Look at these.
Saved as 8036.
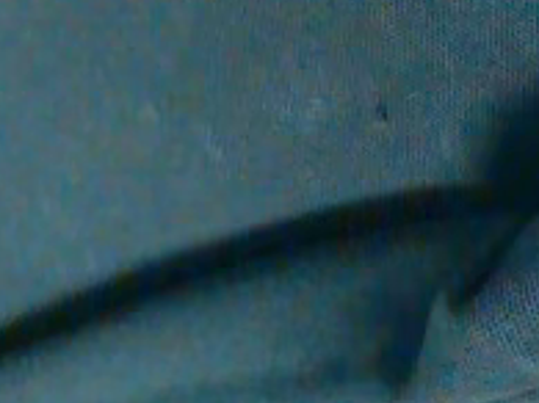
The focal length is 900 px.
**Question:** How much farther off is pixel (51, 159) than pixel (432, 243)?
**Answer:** 1.7 inches

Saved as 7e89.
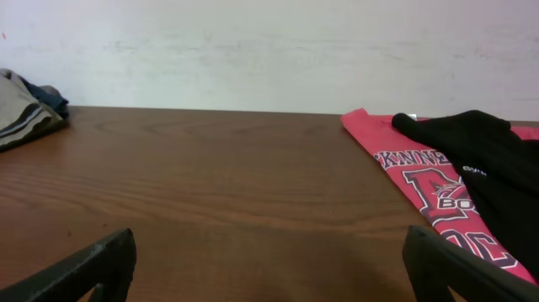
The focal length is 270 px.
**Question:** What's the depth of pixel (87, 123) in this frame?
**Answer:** 22.7 inches

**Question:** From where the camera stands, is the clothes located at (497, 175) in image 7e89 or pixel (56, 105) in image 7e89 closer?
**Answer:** the clothes located at (497, 175) in image 7e89

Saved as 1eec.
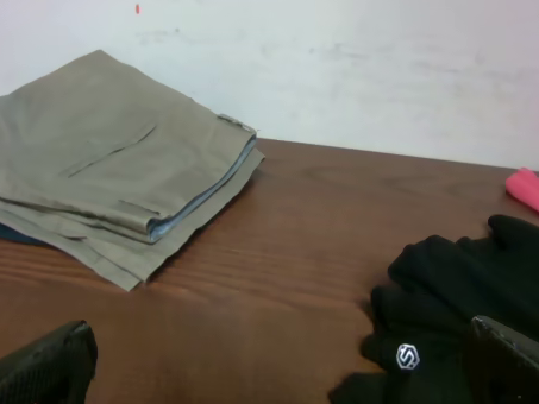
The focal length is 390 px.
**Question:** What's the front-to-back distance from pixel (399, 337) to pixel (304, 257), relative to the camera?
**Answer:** 3.5 inches

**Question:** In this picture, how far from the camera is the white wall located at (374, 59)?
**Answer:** 21.1 inches

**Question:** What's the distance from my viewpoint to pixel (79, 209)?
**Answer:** 13.1 inches

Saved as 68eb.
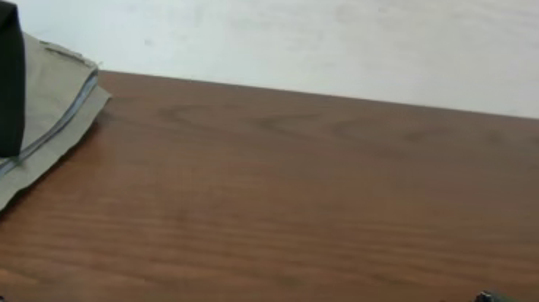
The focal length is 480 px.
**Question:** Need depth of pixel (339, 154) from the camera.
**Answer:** 20.8 inches

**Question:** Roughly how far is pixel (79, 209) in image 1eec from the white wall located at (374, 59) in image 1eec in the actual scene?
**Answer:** 16.6 inches

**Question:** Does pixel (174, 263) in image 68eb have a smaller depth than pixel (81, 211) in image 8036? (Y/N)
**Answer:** N

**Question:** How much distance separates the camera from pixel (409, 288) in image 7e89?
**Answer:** 9.9 inches

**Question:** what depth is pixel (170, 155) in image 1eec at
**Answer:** 17.4 inches

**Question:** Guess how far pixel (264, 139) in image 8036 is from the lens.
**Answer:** 6.5 inches

